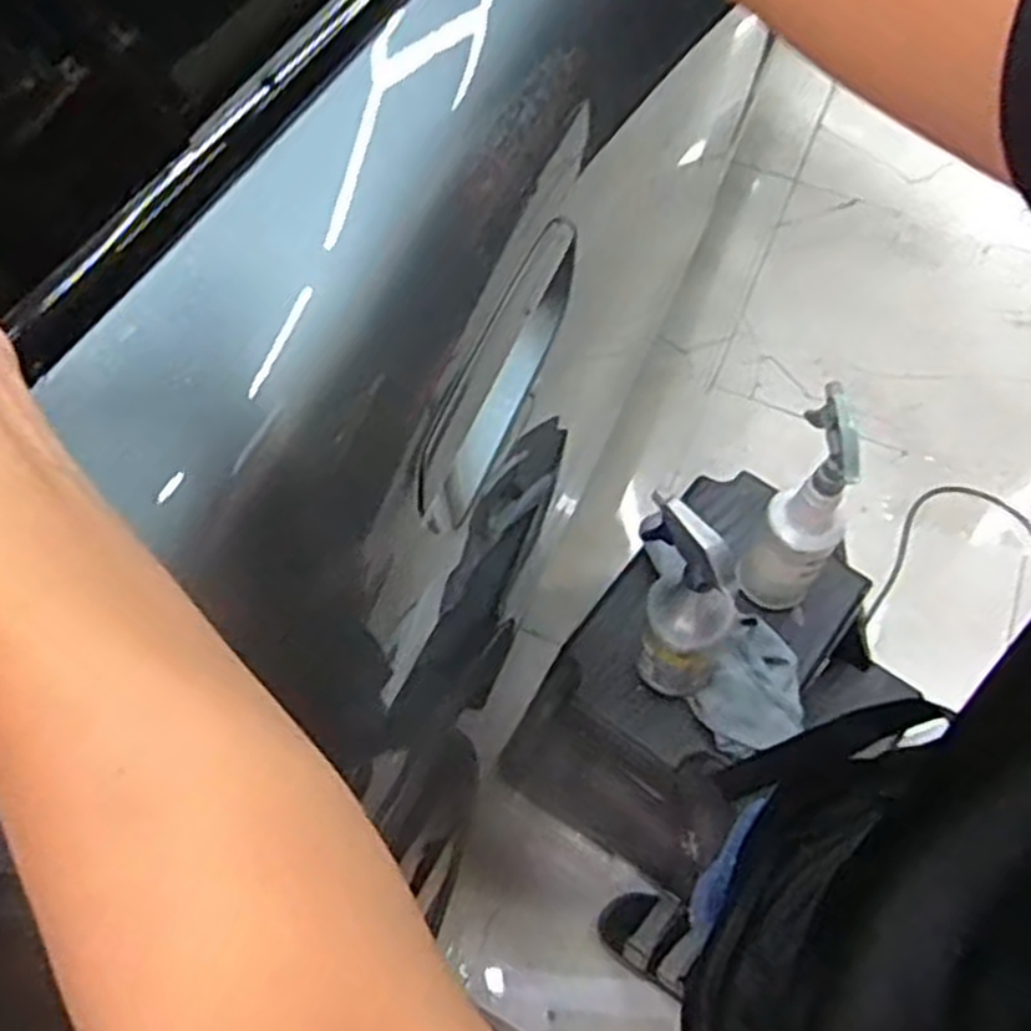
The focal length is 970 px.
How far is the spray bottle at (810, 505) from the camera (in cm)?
104.3
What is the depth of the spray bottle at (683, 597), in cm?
98.8
